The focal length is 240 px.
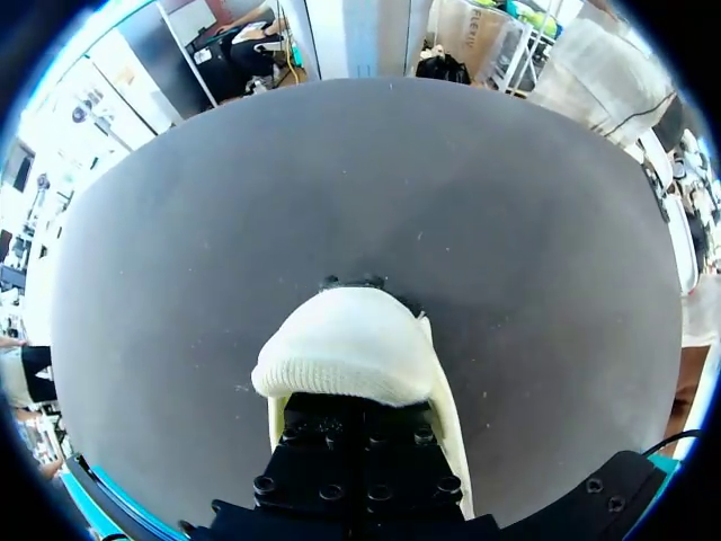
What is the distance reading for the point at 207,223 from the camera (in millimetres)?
190

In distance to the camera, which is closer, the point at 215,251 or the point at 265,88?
the point at 215,251

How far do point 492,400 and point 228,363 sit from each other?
211mm

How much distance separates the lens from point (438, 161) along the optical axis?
7.56 inches

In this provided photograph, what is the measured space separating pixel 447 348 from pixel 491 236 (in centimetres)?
9.9

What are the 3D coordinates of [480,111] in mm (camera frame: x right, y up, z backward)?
(148, 200, -209)

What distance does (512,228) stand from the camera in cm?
17.5

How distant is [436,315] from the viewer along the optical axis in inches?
6.41

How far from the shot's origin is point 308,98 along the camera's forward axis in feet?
0.727

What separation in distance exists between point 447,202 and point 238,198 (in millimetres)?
187

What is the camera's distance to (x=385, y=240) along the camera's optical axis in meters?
0.177

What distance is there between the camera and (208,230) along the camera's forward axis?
0.618 feet

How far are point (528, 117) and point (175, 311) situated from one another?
18.86 inches

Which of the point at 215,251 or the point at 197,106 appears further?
the point at 197,106

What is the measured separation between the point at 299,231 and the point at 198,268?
101 mm

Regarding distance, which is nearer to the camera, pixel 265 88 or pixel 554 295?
pixel 554 295

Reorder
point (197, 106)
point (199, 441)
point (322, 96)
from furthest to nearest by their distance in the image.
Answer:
point (197, 106) > point (322, 96) > point (199, 441)

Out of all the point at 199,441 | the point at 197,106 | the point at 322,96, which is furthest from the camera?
the point at 197,106

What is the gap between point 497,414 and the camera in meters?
0.142

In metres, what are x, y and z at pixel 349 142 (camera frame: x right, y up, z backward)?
(-0.008, 0.126, -0.201)

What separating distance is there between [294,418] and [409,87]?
0.330 m

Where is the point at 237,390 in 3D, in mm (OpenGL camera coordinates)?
(-96, -91, -157)

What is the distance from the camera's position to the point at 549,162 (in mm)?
191
